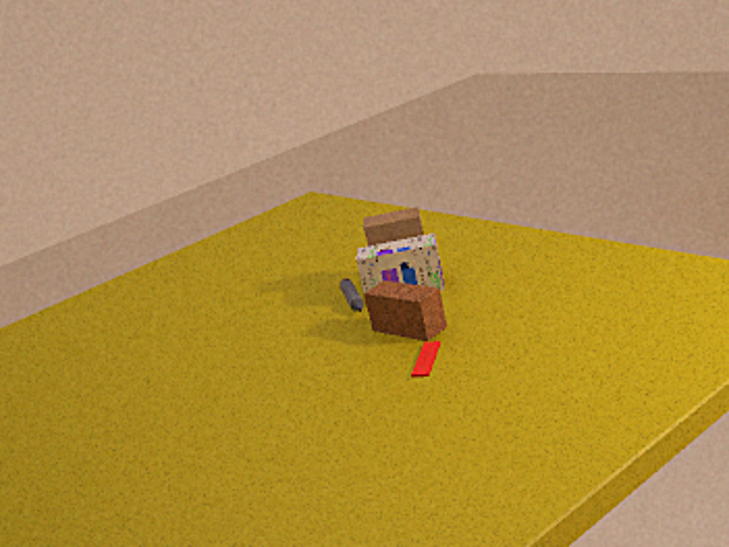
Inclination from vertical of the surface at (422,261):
0 deg
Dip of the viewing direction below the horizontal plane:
21 deg
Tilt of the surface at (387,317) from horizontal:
90 deg
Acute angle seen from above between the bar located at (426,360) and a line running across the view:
75 deg
